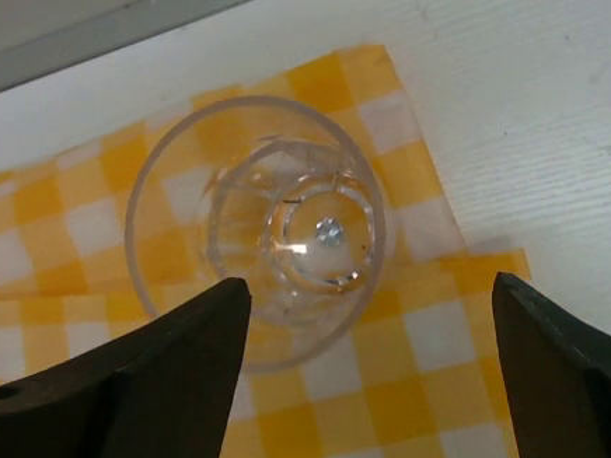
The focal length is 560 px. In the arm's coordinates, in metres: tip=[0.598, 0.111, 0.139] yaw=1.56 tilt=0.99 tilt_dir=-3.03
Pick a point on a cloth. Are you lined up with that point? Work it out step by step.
Cloth: pixel (379, 439)
Where the gripper would land if it went straight down: (414, 271)
Gap right in the image ≈ -0.017 m
Gap up in the image ≈ -0.072 m
Image right, in the arm's axes = (cos(yaw), sin(yaw)) = (cos(1.56), sin(1.56)) = (0.011, 1.000)
Image up, in the arm's axes = (-sin(yaw), cos(yaw)) = (-1.000, 0.011)
Move = gap right × image right + gap up × image up = -0.017 × (0.011, 1.000) + (-0.072) × (-1.000, 0.011) = (0.072, -0.018) m
Target = tip + move = (0.598, 0.111) + (0.072, -0.018) = (0.670, 0.093) m
Length of the move = √(0.072² + (-0.018)²) = 0.074 m
Lined up (within 0.02 m)? 0.074 ≥ 0.02, so no
